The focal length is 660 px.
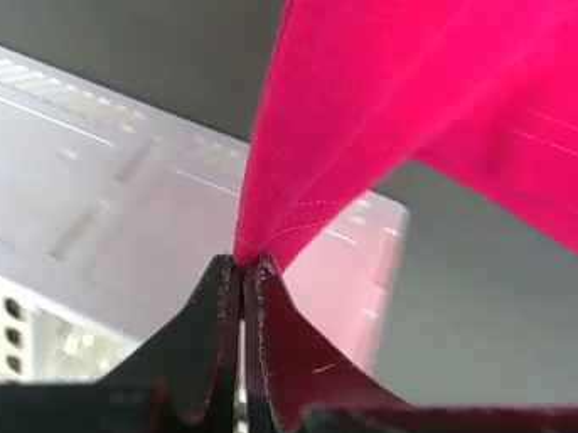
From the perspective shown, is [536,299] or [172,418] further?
[536,299]

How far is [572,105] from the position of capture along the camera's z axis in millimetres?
179

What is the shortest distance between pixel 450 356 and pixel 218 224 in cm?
11.4

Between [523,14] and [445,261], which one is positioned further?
[445,261]

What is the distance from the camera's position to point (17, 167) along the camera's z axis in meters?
0.18

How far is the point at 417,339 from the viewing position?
0.828 ft

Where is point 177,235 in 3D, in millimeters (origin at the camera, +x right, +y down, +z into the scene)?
(-31, 5, 182)

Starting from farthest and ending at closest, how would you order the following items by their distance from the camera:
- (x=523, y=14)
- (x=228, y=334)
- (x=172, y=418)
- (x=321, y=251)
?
(x=321, y=251), (x=523, y=14), (x=228, y=334), (x=172, y=418)

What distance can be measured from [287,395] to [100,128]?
0.15m

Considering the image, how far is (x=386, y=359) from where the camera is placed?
10.37 inches

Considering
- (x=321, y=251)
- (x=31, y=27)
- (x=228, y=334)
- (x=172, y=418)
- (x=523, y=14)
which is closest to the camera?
(x=172, y=418)

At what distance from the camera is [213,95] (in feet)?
0.70

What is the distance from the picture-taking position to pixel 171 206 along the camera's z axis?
0.19 m

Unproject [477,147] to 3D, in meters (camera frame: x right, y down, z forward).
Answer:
(0.054, -0.020, 0.192)

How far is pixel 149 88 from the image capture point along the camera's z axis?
21.9cm

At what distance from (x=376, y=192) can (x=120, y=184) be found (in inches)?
3.26

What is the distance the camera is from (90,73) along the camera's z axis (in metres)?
0.22

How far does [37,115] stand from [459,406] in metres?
0.20

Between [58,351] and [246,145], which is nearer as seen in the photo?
[58,351]

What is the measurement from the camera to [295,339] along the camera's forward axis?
0.10 m

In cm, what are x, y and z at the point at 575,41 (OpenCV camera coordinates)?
(7.3, -4.5, 17.1)

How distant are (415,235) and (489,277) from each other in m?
0.03

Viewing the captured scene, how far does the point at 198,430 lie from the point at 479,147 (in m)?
0.16
